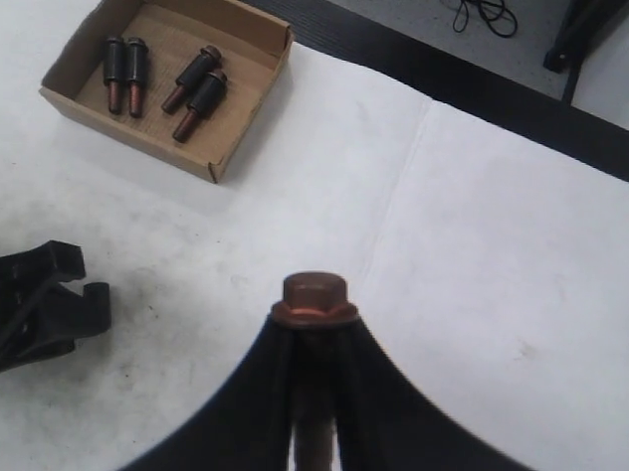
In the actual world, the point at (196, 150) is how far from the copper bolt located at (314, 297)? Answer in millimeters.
I'd say 338 mm.
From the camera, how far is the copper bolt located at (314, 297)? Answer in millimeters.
Somewhere near 111 mm.
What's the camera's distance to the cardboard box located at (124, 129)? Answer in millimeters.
Maybe 382 mm.
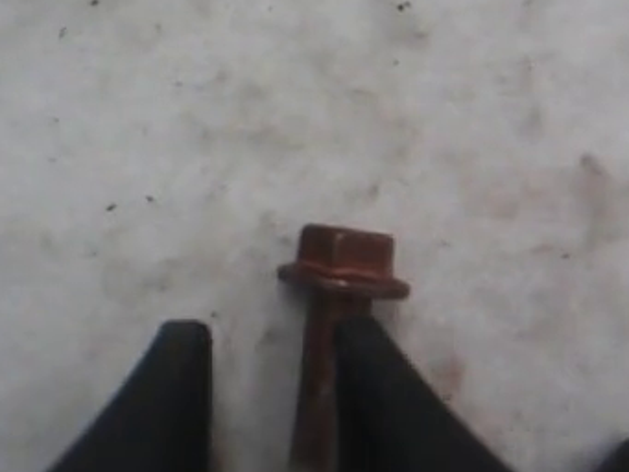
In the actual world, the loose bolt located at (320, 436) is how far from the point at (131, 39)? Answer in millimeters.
I'd say 68 mm.
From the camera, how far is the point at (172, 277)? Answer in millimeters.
Somewhere near 143 mm.
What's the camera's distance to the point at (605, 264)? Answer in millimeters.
Maybe 159 mm.
